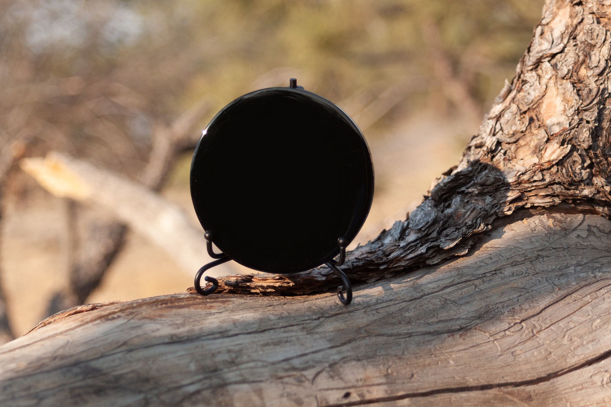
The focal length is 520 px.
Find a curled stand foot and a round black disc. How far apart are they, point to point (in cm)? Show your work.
Curled stand foot: pixel (343, 287), depth ≈ 43.0 cm
Round black disc: pixel (282, 179), depth ≈ 42.9 cm
Difference in the image plane ≈ 10.2 cm
Depth difference = 43.0 − 42.9 = 0.1 cm
Straight-line distance = √(difference in the image plane² + depth difference²) = √(10.2² + 0.1²) = 10.2 cm
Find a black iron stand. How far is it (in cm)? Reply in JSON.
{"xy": [226, 258], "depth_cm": 45.3}
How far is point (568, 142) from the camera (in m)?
0.498
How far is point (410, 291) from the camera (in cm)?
43.7
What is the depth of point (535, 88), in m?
0.526
